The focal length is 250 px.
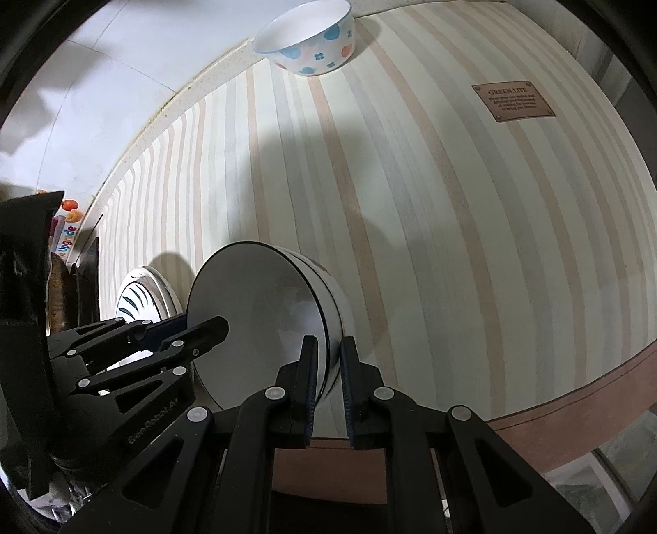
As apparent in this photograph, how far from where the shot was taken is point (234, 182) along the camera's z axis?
0.251 meters

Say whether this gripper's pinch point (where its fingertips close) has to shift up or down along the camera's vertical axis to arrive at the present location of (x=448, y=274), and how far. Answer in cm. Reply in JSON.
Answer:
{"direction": "up", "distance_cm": 4.0}

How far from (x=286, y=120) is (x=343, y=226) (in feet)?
0.467

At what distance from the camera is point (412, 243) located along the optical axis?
0.586ft

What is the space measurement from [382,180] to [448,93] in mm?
116

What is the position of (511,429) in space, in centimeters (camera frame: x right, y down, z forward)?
(14.7, 12.0, 13.4)

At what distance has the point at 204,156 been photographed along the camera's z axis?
0.278 meters

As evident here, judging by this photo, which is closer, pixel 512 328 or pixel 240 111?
pixel 512 328

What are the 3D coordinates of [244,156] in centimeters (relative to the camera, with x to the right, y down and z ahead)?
(-9.3, -13.7, 24.9)

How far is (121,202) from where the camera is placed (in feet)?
1.295

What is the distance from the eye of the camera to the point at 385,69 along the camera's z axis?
0.189 meters

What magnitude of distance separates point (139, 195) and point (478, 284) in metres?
0.520

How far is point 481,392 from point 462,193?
5.94 inches

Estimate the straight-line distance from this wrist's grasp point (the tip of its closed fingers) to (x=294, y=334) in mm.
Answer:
51

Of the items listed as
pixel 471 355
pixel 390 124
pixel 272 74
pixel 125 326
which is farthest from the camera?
pixel 272 74

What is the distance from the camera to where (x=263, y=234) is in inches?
9.08

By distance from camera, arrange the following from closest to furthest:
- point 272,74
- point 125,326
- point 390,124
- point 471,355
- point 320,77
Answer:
point 125,326, point 471,355, point 390,124, point 320,77, point 272,74

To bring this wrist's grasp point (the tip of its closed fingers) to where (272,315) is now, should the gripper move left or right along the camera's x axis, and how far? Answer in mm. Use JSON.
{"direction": "left", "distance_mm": 40}

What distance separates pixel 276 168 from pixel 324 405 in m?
0.226

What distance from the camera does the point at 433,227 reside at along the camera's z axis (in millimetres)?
173

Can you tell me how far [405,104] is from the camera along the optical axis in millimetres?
182

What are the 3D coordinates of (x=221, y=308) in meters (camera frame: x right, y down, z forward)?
(-0.073, 0.020, 0.164)

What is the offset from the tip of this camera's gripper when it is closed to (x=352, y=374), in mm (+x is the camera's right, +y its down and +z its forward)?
(8, -2, -43)

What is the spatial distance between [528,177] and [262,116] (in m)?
0.280

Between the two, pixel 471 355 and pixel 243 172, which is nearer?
pixel 471 355

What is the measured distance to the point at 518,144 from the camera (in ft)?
0.468

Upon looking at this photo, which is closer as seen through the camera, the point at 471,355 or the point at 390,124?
the point at 471,355
